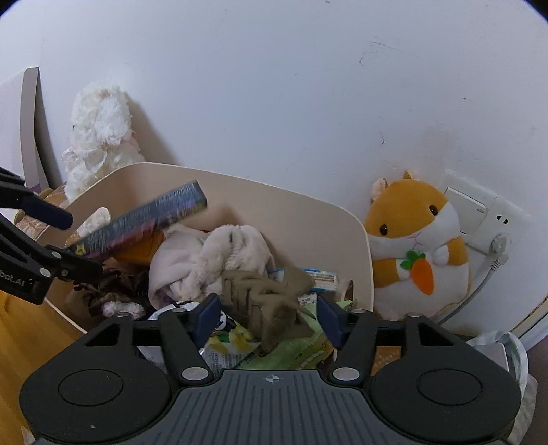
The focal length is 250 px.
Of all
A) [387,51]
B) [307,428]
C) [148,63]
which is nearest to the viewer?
[307,428]

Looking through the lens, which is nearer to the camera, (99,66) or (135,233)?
(135,233)

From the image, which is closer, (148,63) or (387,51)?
(387,51)

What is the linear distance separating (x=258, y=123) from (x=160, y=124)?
153 millimetres

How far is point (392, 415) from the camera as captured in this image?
0.133ft

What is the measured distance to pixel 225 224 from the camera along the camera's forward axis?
0.977 ft

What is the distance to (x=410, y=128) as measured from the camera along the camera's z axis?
9.14 inches

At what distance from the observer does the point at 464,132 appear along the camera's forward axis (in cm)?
20.8

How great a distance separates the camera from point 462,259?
223 mm

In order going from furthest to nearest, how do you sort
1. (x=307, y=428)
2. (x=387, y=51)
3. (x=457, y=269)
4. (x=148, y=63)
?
(x=148, y=63), (x=457, y=269), (x=387, y=51), (x=307, y=428)

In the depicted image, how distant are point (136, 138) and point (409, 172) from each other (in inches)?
15.62

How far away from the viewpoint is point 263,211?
27.6 centimetres

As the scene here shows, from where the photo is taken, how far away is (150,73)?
0.27 m

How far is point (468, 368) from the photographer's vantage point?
49 millimetres

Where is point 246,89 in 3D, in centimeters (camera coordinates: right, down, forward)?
(-2.9, -17.8, 26.0)

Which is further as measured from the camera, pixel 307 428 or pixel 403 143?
pixel 403 143

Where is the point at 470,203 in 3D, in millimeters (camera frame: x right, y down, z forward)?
(251, -48, 250)

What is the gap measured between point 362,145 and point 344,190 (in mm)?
63

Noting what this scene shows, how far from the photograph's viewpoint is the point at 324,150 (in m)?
0.28

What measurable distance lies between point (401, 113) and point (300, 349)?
251 millimetres

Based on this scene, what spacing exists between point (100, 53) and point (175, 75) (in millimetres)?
169

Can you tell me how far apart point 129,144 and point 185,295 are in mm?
256

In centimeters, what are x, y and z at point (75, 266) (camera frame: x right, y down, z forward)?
(-15.9, 2.0, 16.2)
